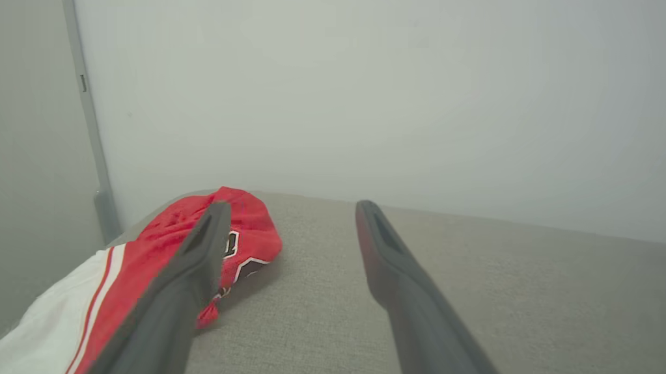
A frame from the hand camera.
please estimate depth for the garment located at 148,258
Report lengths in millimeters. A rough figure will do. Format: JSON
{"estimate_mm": 265}
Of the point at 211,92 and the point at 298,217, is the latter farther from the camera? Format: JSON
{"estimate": false}
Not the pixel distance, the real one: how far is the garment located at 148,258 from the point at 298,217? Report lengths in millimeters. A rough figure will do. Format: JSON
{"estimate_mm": 225}
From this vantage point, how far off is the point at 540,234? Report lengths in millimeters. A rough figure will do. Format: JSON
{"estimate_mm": 473}
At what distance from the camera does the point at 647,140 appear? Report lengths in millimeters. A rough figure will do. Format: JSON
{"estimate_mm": 606}
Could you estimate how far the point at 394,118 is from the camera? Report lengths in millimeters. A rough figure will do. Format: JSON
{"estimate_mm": 636}
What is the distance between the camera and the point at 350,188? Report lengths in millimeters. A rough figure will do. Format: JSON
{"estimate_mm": 701}
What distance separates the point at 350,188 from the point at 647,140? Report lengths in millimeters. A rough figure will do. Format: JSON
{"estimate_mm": 551}
